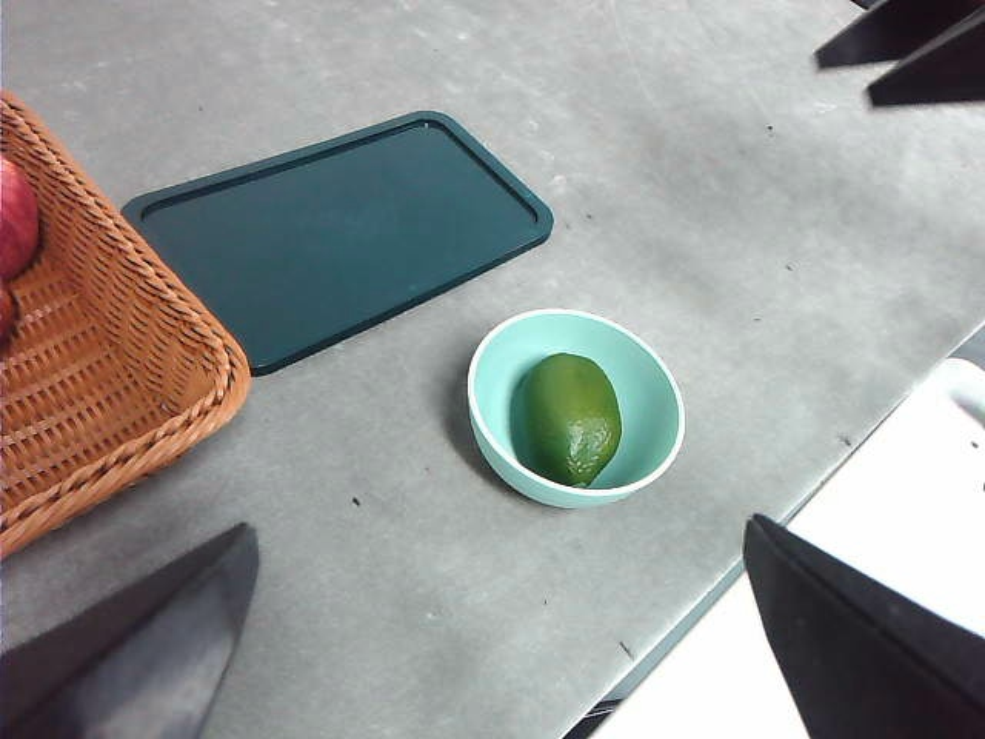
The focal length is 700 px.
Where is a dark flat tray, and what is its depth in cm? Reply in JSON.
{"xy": [331, 231], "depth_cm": 48.9}
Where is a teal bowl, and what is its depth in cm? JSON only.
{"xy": [493, 371], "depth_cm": 40.9}
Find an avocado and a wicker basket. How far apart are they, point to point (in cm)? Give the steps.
Avocado: at (568, 417), depth ≈ 38.2 cm
Wicker basket: at (108, 387), depth ≈ 37.8 cm
Gap in the image plane ≈ 24.9 cm
Depth gap = 38.2 − 37.8 = 0.4 cm
Straight-line distance = √(gap in the image plane² + depth gap²) = √(24.9² + 0.4²) = 24.9 cm
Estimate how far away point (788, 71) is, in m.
0.769
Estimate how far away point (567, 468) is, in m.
0.373
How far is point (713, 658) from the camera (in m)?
0.364
